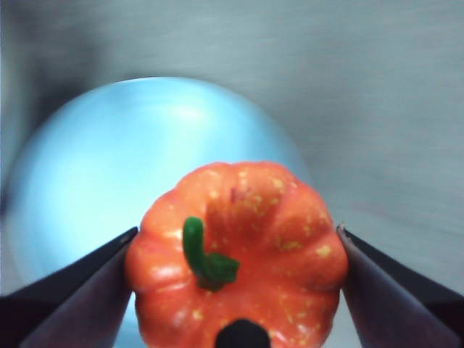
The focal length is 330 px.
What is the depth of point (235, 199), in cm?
10.2
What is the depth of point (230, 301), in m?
0.095
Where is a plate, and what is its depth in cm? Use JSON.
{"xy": [93, 175], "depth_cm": 25.5}
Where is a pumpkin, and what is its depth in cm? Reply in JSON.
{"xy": [238, 251], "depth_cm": 10.1}
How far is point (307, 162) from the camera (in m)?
0.286
